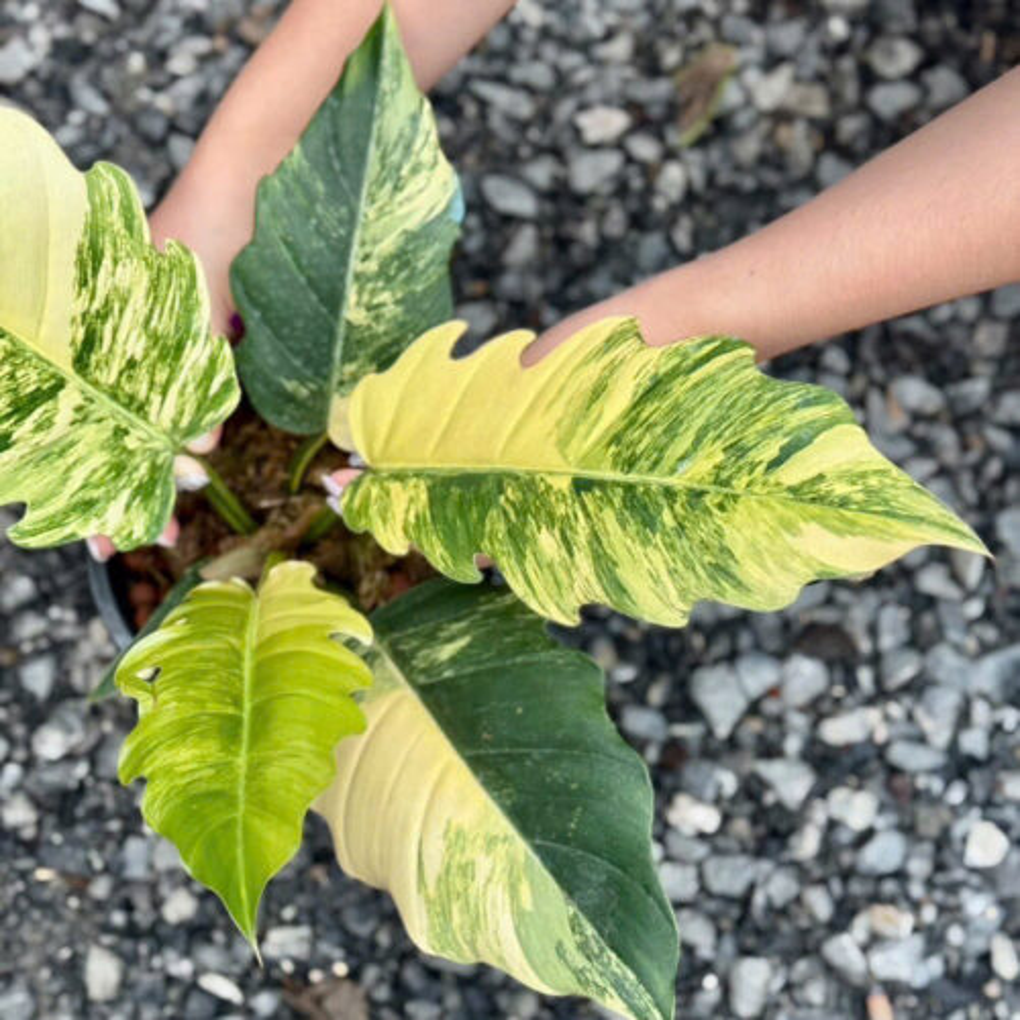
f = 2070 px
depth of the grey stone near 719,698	43.9 inches
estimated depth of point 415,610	35.2 inches
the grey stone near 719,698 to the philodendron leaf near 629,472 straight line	13.9 inches
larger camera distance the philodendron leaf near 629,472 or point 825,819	point 825,819
